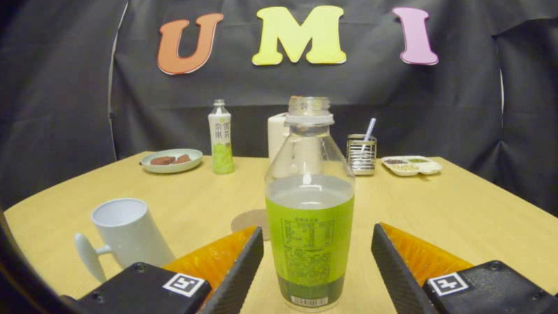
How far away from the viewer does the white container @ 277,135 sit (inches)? 19.9
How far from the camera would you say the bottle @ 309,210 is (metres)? 0.127
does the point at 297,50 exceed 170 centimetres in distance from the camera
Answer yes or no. no
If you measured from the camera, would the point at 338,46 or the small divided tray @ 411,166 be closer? small divided tray @ 411,166
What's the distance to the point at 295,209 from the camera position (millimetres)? 129
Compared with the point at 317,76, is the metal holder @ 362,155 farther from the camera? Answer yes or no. no
